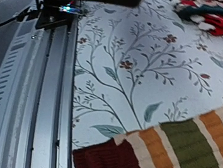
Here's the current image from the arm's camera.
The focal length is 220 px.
**Question:** Tell me: the slotted metal rail at 46,115 or the spot at pixel 30,16, which is nearer the camera?
**Answer:** the slotted metal rail at 46,115

**Question:** Tell me: the spot at pixel 31,1 or the spot at pixel 96,48, which is nearer the camera?
**Answer:** the spot at pixel 96,48

**Question:** Tell me: the spot at pixel 94,35 or the spot at pixel 93,138, which is nearer the camera?
**Answer:** the spot at pixel 93,138

**Question:** What distance separates the spot at pixel 208,80 from the camera?
**Answer:** 8.8 in

**Question:** Give me the direct distance from the spot at pixel 176,73 to the slotted metal rail at 46,115.
**Answer:** 6.1 in

**Question:** Distance of the spot at pixel 176,73 from the lens?
**Answer:** 9.4 in

**Question:** Judging from the image, how far is the spot at pixel 96,48 from the spot at pixel 208,80?
**Answer:** 6.1 in

